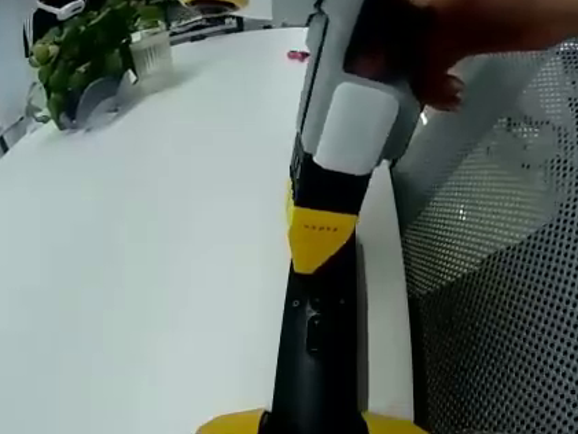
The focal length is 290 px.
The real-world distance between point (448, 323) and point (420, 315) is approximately 2.0 centimeters.
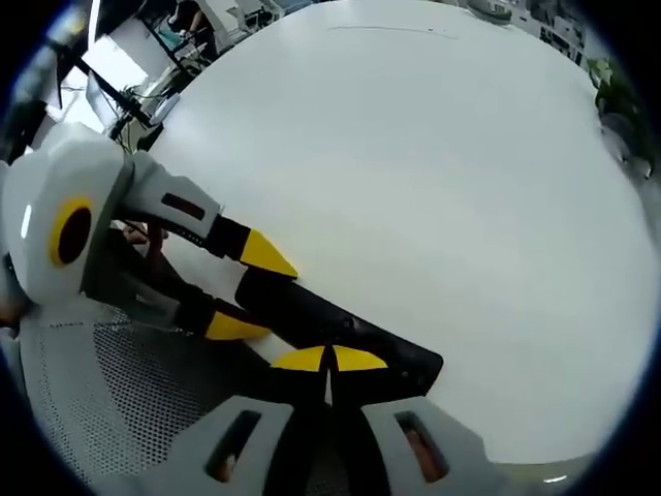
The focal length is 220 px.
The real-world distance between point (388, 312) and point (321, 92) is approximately 26.0 centimeters.
